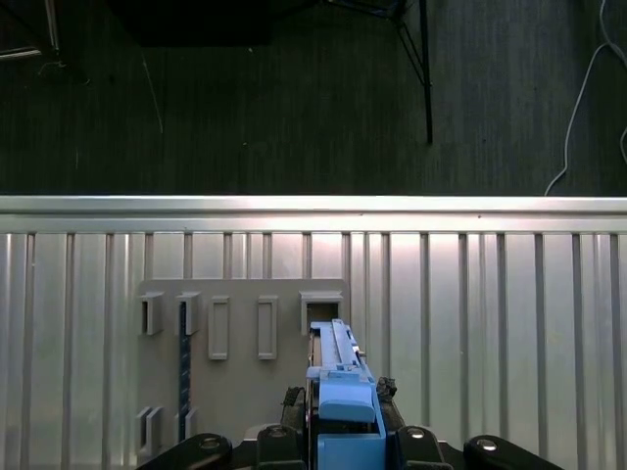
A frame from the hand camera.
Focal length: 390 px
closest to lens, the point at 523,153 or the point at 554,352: The point at 554,352
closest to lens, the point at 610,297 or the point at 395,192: The point at 610,297
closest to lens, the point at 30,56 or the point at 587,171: The point at 30,56
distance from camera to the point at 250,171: 1189 millimeters
